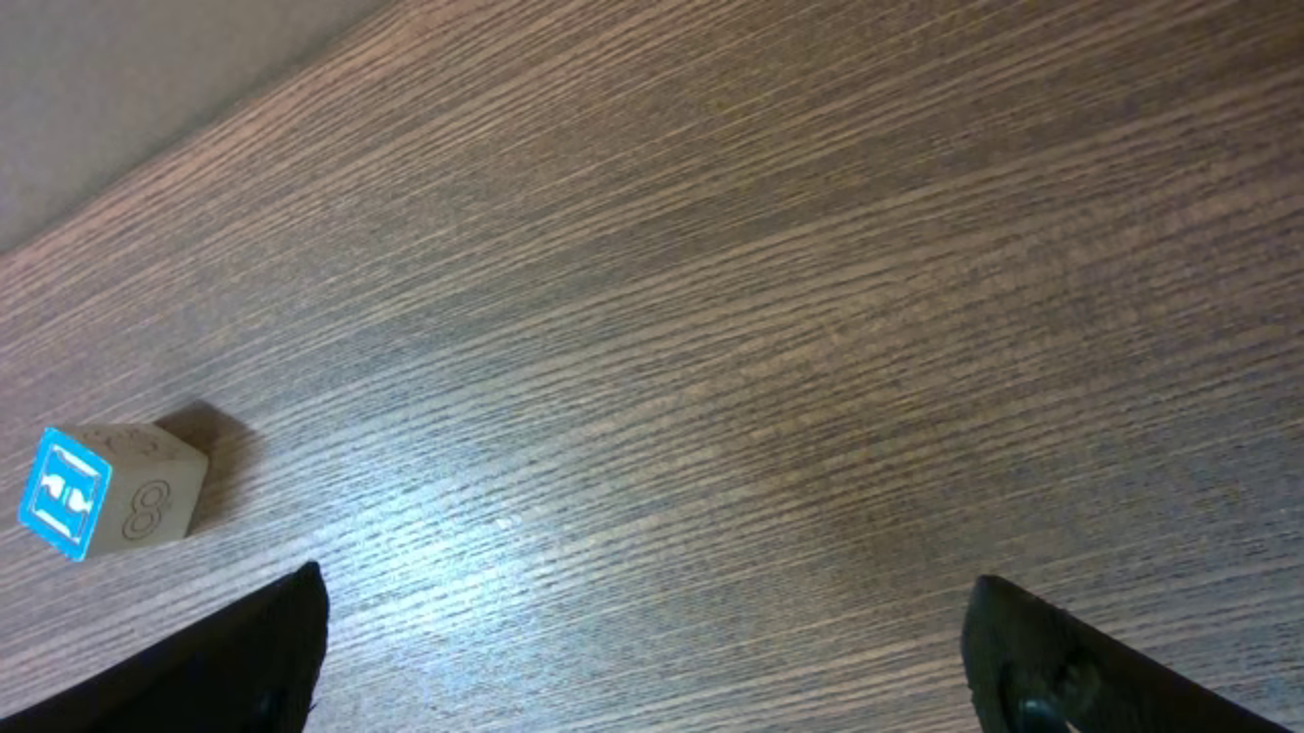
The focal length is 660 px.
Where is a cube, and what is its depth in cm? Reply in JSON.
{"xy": [115, 481], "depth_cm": 17.7}
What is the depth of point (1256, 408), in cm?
13.4
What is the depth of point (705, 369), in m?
0.164
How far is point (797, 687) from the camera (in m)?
0.154
